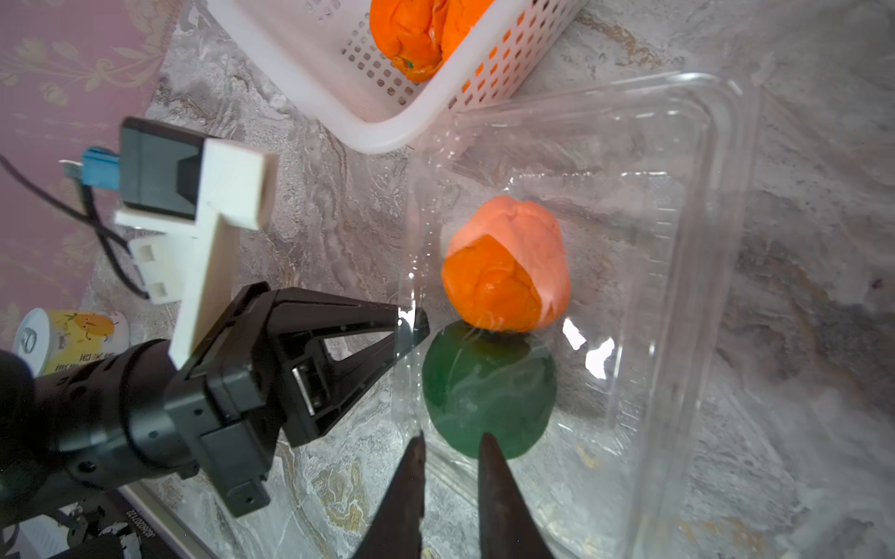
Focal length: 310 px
Which half of the photo would a careless crop have to discard to lose the part of the white basket seen at (306, 41), right or left? -> left
Pulling the white basket seen at (306, 41) toward the side edge of the photo it's closest to: right or left? -> left
